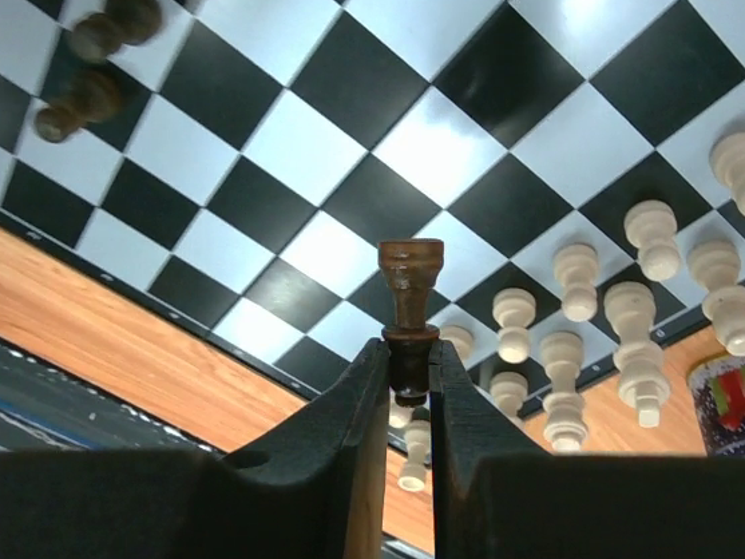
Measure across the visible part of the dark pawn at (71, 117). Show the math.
Physical size ~ 2.9 cm
Edges: (48, 141), (112, 78)
Size in pixels = sqrt((112 - 48)**2 + (141 - 78)**2) = 90 px
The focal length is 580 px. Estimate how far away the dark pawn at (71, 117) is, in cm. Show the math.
Distance from the camera = focal length * physical size / size in pixels = 580 * 2.9 / 90 = 18.7 cm
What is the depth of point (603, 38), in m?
0.156
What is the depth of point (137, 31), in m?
0.163
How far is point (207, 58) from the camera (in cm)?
17.4
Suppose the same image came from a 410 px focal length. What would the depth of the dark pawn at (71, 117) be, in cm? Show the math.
Distance from the camera = focal length * physical size / size in pixels = 410 * 2.9 / 90 = 13.2 cm
